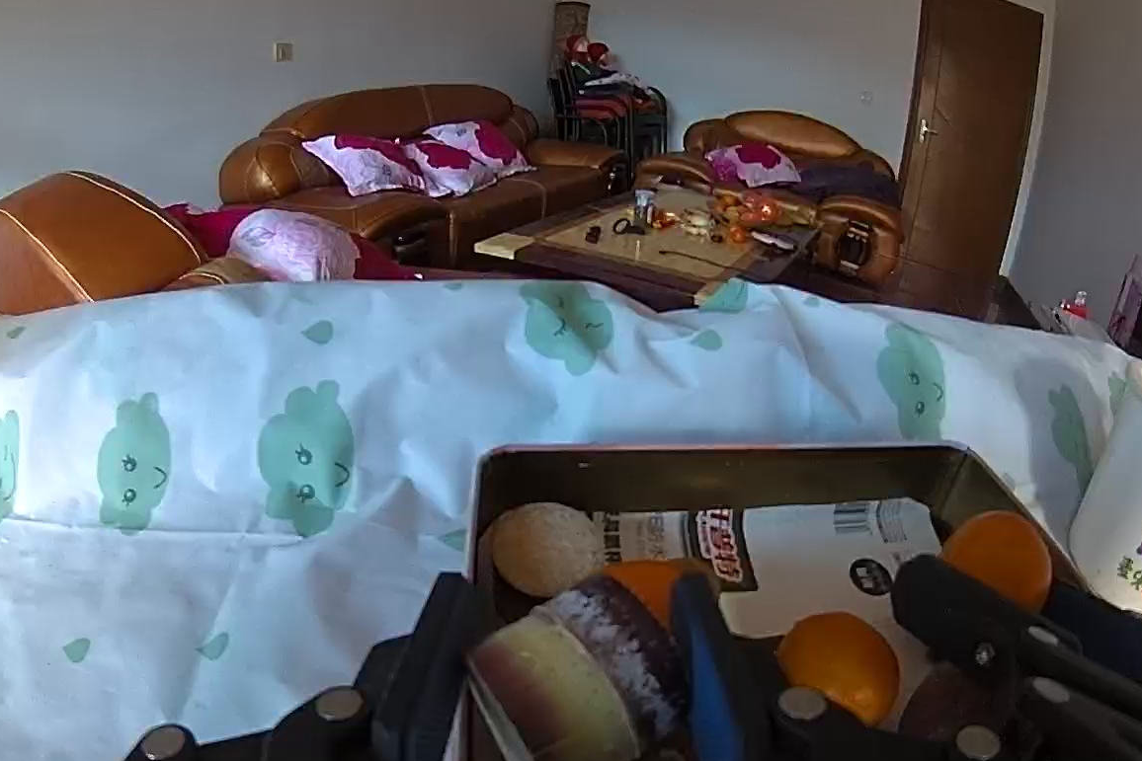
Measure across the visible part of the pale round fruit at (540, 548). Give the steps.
True size ≈ 3.3 cm
Endpoints: (497, 570), (593, 522)
Size in the image = √((593 - 497)² + (570 - 522)²) = 107 px
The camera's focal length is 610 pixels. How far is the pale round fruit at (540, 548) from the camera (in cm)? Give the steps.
Depth = focal length · true size / size in the image = 610 · 3.3 / 107 = 18.8 cm
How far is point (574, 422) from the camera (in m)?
0.244
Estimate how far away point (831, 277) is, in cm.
297.3
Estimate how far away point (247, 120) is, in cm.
209.3
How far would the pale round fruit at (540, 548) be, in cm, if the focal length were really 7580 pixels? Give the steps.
Depth = focal length · true size / size in the image = 7580 · 3.3 / 107 = 233.8 cm
